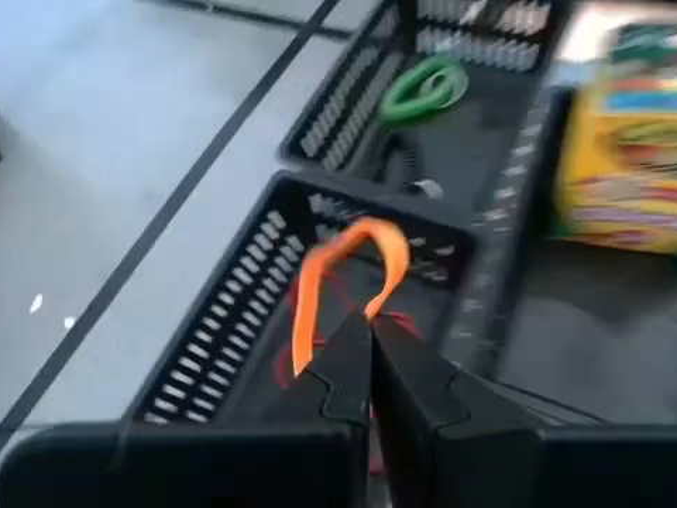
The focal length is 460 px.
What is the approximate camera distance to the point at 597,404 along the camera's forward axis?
207 millimetres

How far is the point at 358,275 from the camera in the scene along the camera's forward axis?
25.8 centimetres

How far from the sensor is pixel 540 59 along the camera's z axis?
0.947 feet

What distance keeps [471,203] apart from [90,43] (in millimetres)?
2503

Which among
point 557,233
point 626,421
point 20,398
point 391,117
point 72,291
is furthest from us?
point 72,291

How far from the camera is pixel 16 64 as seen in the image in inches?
88.08

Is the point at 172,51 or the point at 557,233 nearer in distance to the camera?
the point at 557,233

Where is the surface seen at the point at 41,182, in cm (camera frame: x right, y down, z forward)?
(-119.0, -28.5, 179.1)

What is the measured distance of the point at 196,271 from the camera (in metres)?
1.42

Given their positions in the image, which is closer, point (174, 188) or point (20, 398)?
point (20, 398)

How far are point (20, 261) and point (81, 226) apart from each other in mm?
251

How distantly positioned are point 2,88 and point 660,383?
2.79m

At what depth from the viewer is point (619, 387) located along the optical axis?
0.21 m

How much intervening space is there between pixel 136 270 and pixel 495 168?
141.4cm

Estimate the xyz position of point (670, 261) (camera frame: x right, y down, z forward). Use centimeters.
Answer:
(16.5, 0.4, 22.9)

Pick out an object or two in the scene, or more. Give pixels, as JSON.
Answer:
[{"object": "orange rubber band", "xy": [346, 275]}, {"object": "black mesh tray", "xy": [232, 305]}]

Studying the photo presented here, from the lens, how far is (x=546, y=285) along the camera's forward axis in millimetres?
236

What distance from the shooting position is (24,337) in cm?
144.5
